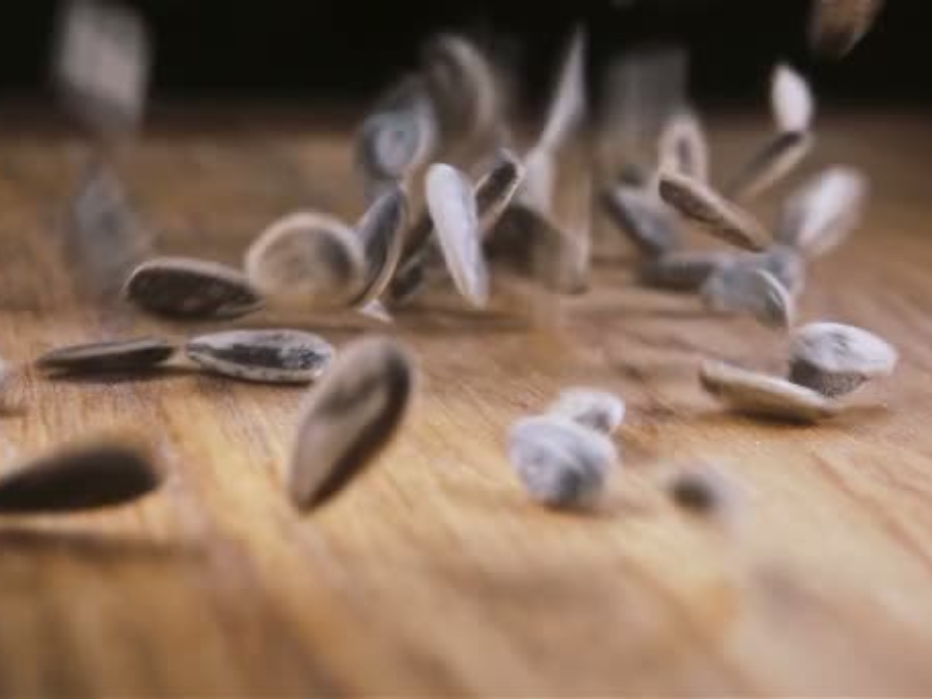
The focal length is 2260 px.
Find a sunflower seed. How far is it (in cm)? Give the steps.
Location: (348, 420)
Endpoints: (295, 505), (393, 344)
Size in pixels = √((393 − 295)² + (505 − 344)²) = 188 px
Actual size ≈ 1.3 cm
Distance = focal length × actual size ÷ size in pixels = 2260 × 1.3 ÷ 188 = 15.6 cm
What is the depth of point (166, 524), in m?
0.153
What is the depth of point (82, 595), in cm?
14.2
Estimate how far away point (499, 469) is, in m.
0.166
